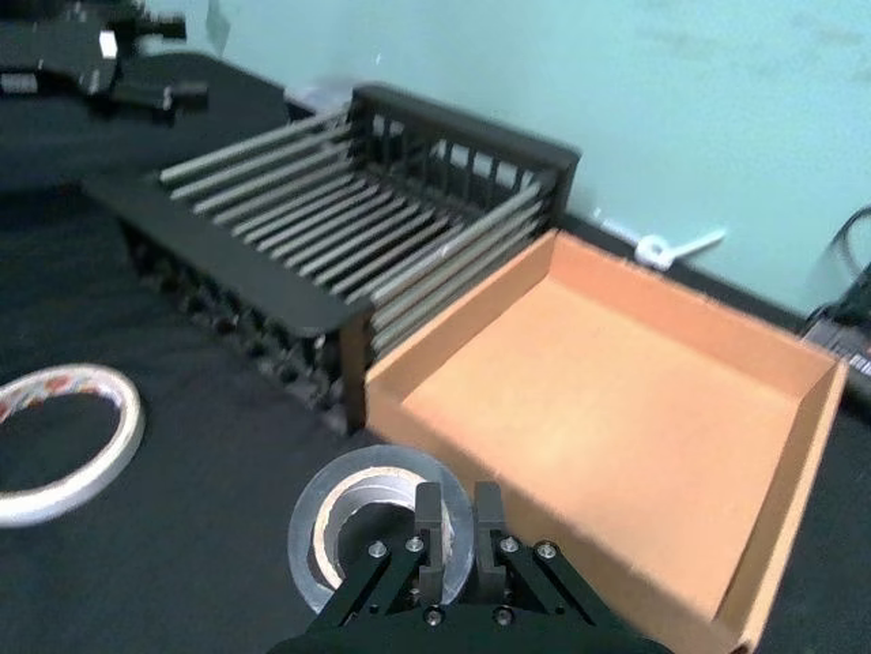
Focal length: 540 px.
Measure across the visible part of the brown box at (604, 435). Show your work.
True size ~ 20.5 cm
Endpoints: (402, 344), (798, 523)
Size in the image = sqrt((798 - 402)**2 + (523 - 344)**2) = 435 px
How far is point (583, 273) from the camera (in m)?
0.400
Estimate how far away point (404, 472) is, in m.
0.183
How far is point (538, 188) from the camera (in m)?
0.371
